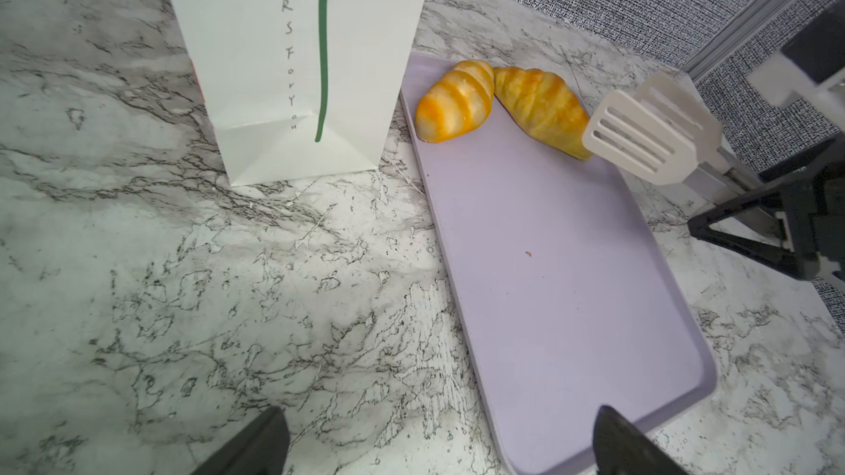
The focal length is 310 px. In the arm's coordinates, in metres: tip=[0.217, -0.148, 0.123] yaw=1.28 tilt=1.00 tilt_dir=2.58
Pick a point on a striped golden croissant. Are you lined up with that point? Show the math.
Striped golden croissant: at (457, 102)
Spot straight below the gripper: (360, 423)
Gap right in the picture ≈ 0.057 m
Gap up in the picture ≈ 0.246 m
Picture right, in the arm's axes = (cos(yaw), sin(yaw)) = (cos(1.28), sin(1.28)) = (0.287, 0.958)
Picture up, in the arm's axes = (-sin(yaw), cos(yaw)) = (-0.958, 0.287)
Move = gap right × picture right + gap up × picture up = 0.057 × (0.287, 0.958) + 0.246 × (-0.958, 0.287) = (-0.219, 0.125) m
New position = tip + move = (0.217, -0.148) + (-0.219, 0.125) = (-0.002, -0.023) m
Length of the move = √((-0.219)² + 0.125²) = 0.252 m
Lined up (within 0.02 m)? 0.252 ≥ 0.02, so no
